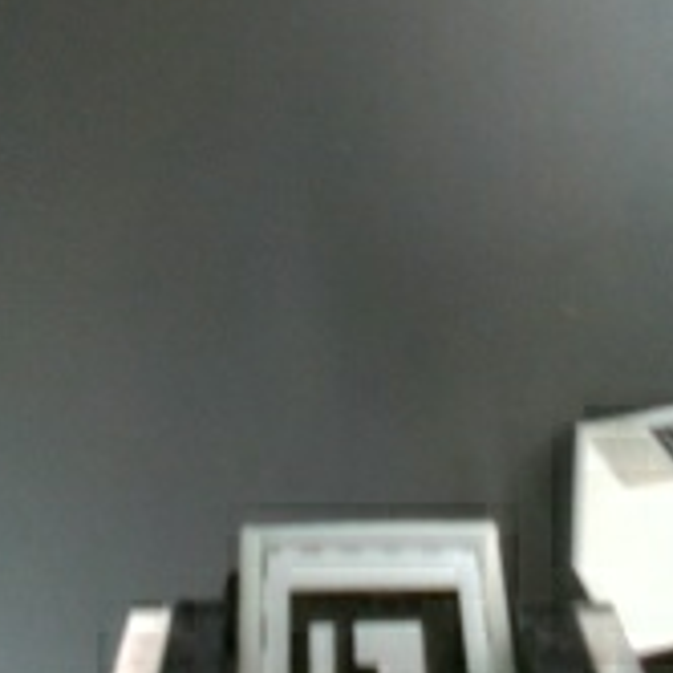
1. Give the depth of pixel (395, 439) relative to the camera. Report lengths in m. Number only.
0.210
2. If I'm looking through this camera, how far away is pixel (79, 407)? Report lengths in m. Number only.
0.198
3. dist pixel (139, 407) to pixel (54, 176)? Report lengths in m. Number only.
0.046
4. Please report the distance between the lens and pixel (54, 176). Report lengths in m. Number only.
0.190
